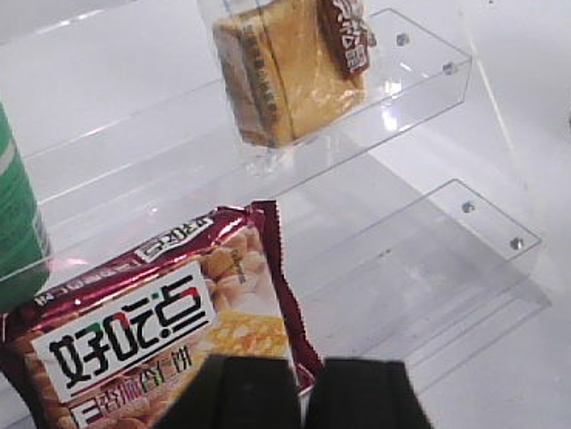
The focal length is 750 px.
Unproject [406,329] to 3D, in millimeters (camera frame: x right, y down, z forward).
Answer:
(76, 72, 470)

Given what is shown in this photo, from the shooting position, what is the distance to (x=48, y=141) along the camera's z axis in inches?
24.56

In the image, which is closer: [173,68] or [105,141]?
[105,141]

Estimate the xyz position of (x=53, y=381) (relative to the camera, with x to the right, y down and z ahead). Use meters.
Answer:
(-0.100, 0.072, 0.327)

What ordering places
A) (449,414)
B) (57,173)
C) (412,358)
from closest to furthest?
1. (449,414)
2. (412,358)
3. (57,173)

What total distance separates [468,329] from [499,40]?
346mm

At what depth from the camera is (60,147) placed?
24.19 inches

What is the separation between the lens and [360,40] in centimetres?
42.6

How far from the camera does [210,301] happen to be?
1.171 feet

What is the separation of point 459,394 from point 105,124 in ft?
1.209

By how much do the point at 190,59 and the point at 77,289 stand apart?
1.342ft

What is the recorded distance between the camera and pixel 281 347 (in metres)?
0.392

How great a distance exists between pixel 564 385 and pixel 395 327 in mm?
103

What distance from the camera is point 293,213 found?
1.805 ft

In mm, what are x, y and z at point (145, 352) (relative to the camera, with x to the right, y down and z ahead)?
(-64, 63, 345)

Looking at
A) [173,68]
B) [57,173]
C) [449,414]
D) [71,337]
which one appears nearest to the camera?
[71,337]

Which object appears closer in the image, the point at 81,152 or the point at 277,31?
the point at 277,31

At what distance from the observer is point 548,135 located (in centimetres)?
60.5

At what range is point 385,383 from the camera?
106 mm

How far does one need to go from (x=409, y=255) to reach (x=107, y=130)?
275 millimetres

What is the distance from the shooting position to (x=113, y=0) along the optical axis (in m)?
0.384

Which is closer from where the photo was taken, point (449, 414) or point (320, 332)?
point (449, 414)

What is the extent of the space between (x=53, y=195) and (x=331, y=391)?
0.504 m
